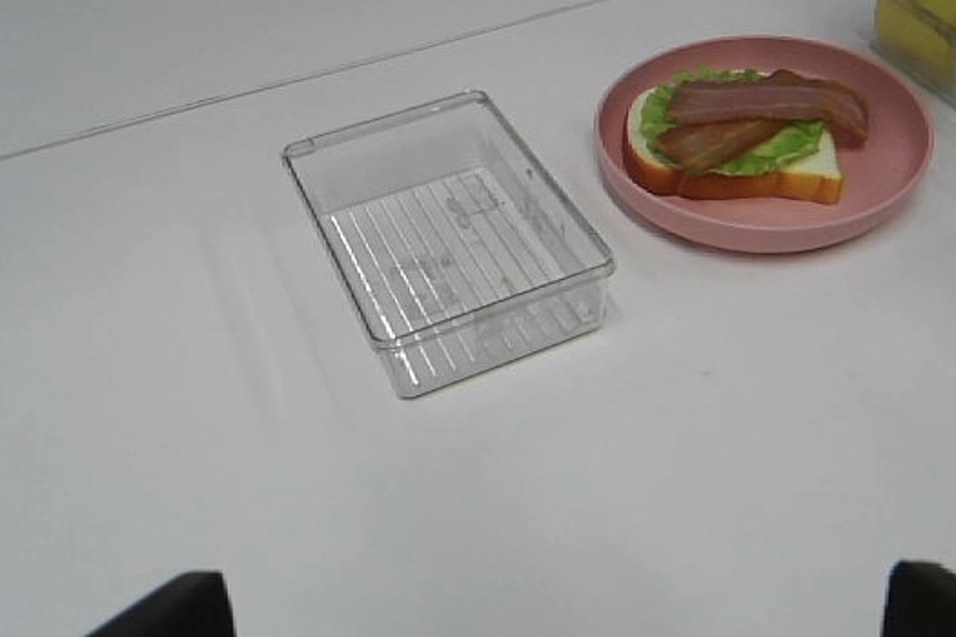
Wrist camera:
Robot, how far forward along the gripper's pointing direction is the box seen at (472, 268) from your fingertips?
42.9 centimeters
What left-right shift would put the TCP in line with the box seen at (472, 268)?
Left 4.4 centimeters
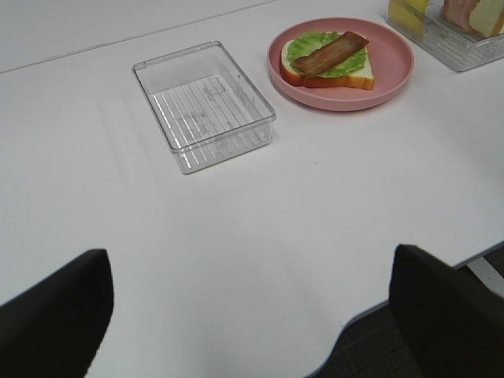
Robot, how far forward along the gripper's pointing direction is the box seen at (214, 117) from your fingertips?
42.9 centimeters
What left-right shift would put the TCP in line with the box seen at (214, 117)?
Left 4.4 centimeters
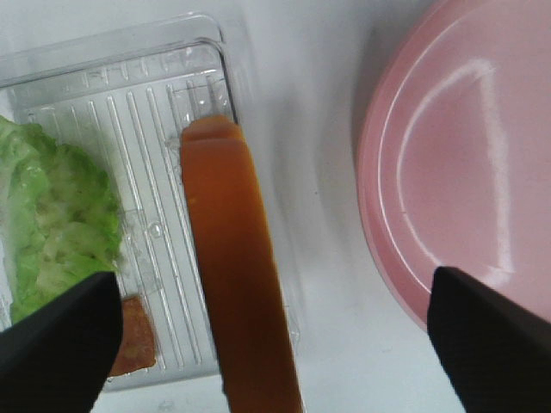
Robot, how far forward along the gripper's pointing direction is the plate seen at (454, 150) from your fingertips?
11.5 centimeters
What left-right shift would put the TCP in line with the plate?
Right 9.7 centimeters
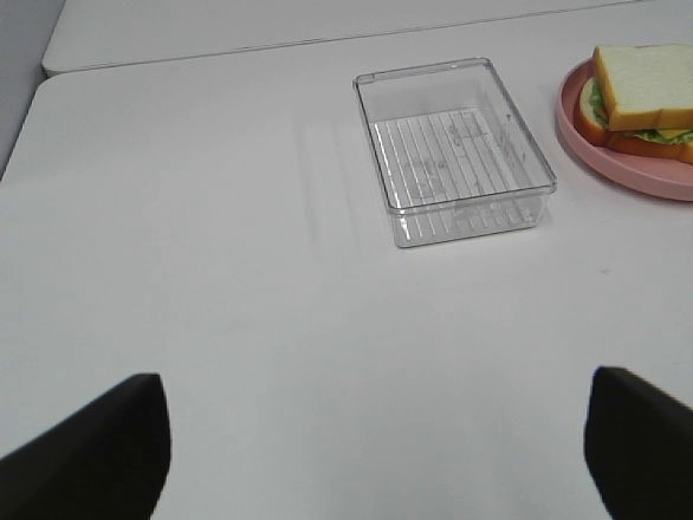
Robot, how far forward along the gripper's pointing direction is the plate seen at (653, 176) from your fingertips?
37.0 centimeters
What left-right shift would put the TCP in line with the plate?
Right 23.3 centimeters
